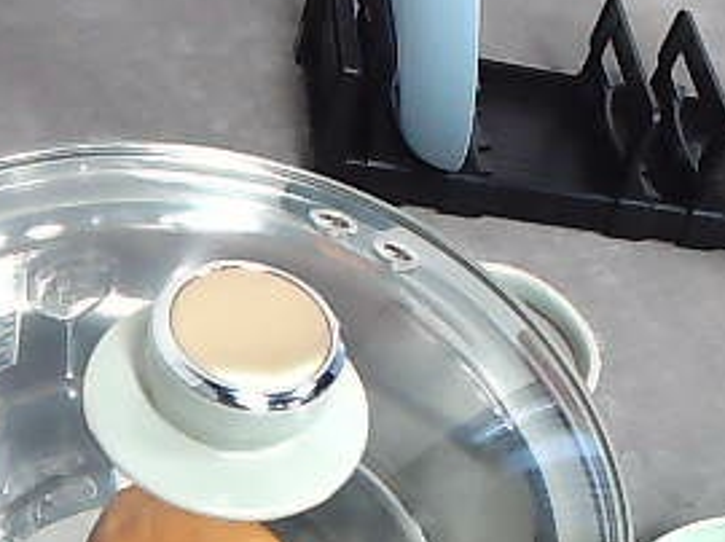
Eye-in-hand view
Is the spot at pixel (65,317) or the spot at pixel (248,366) the nearer one?
The spot at pixel (248,366) is in front.
If you measured from the camera, would the spot at pixel (342,454) or the spot at pixel (347,135) be closer?
Going with the spot at pixel (342,454).
How much distance separates the camera from the spot at pixel (106,406)?
I'd say 0.299 m.
Any idea how far the spot at pixel (342,454) is from the spot at pixel (377,513)?
The distance is about 0.147 m.
Looking at this photo, what's the depth of the spot at pixel (377,513)?
It's about 0.443 m away.
What's the z-distance of the spot at pixel (436,312) from the camera?
0.398 m from the camera.
